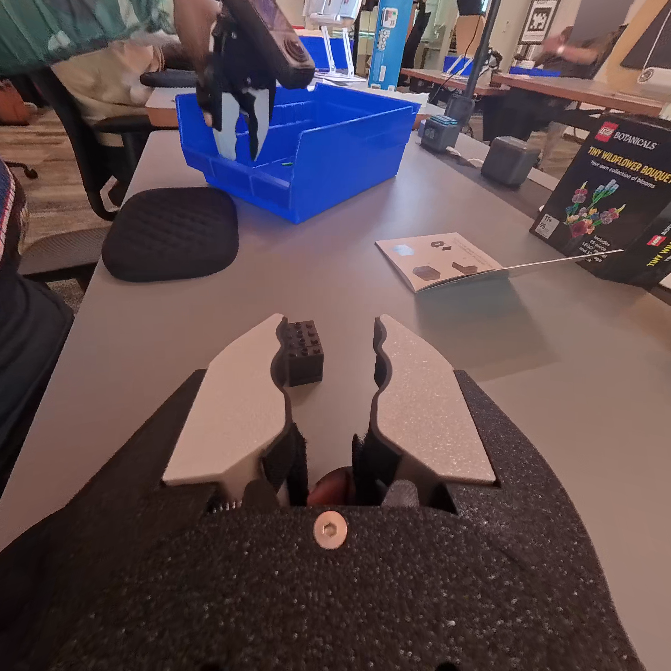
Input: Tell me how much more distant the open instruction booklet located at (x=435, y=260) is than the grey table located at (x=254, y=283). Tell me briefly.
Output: Roughly 0.045 metres farther from the camera.
